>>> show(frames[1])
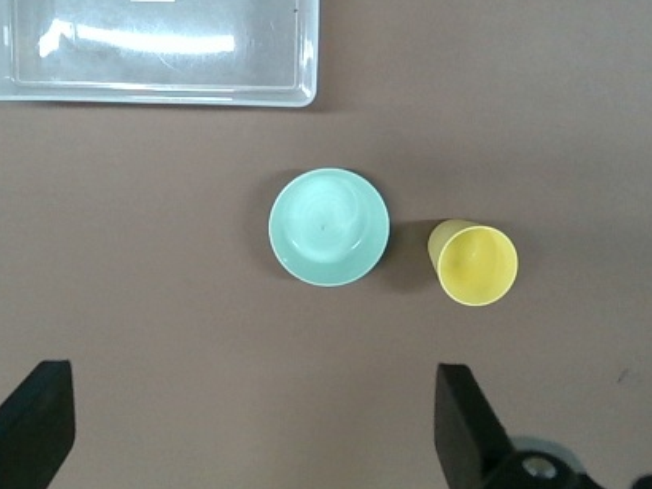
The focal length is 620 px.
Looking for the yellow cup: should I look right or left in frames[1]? right
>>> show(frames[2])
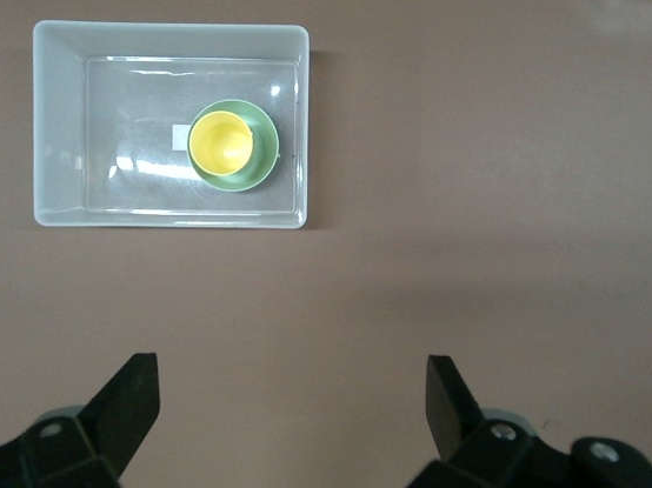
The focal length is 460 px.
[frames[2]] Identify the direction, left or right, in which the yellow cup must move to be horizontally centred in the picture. right
